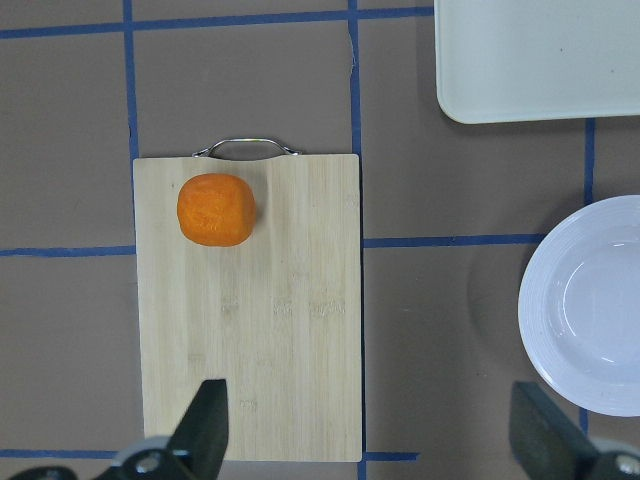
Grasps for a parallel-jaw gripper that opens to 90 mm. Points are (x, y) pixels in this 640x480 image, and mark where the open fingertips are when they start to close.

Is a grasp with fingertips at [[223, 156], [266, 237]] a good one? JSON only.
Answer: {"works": false, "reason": "slips"}

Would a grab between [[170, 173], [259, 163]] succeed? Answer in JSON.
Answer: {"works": false, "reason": "slips"}

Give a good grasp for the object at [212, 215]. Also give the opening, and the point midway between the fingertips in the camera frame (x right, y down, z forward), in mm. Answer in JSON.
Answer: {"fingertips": [[174, 210], [261, 210]], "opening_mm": 87, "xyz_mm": [-102, -31, 453]}

